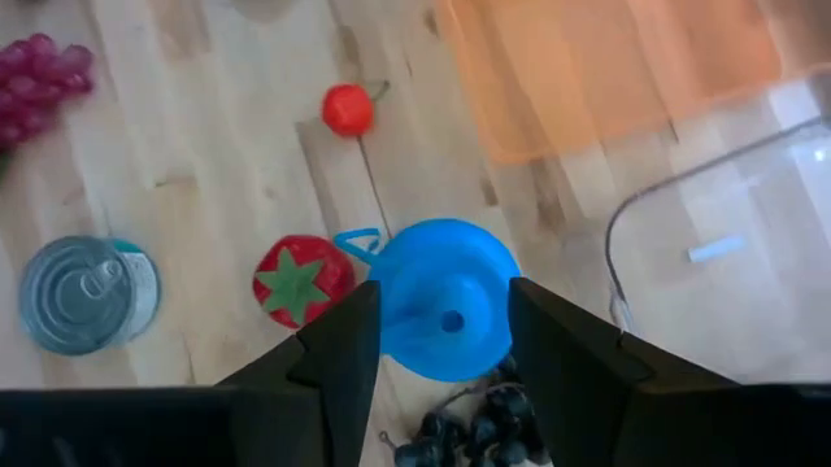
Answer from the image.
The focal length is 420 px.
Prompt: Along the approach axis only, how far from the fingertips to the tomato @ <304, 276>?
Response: 14 centimeters

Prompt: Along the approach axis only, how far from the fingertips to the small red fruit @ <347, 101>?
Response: 21 centimeters

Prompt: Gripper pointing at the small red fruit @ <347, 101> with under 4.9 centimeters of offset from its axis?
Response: No

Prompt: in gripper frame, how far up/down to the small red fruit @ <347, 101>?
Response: Up: 4 centimeters

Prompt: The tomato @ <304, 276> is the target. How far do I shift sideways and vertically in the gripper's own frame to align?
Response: Left: 8 centimeters, down: 6 centimeters

